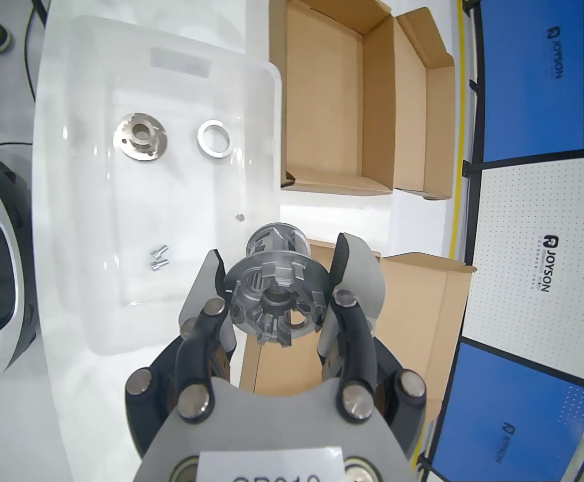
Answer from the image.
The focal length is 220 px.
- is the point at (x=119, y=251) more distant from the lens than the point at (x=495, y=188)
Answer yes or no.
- No.
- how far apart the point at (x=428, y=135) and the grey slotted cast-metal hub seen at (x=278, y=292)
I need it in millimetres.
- About 582 millimetres.
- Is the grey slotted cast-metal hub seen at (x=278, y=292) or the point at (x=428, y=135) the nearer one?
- The grey slotted cast-metal hub seen at (x=278, y=292).
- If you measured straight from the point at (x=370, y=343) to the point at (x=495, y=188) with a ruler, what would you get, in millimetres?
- About 2282 millimetres.
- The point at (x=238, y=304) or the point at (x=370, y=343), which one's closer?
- The point at (x=370, y=343).
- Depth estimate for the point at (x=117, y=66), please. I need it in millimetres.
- About 237 millimetres.
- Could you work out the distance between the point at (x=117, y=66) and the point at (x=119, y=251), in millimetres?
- About 223 millimetres.
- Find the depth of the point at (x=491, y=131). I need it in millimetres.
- About 1587 millimetres.
